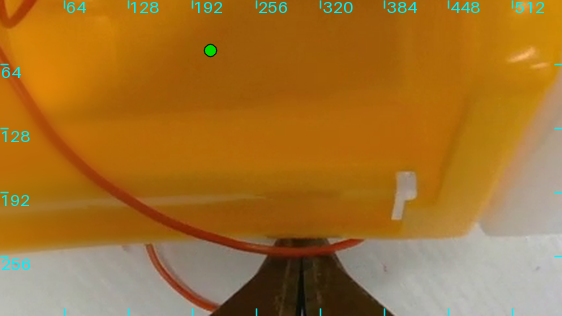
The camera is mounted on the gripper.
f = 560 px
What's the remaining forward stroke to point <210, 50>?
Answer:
Something like 3.0 centimeters.
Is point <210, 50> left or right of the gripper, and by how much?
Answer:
Roughly 2.3 centimeters left for point <210, 50>.
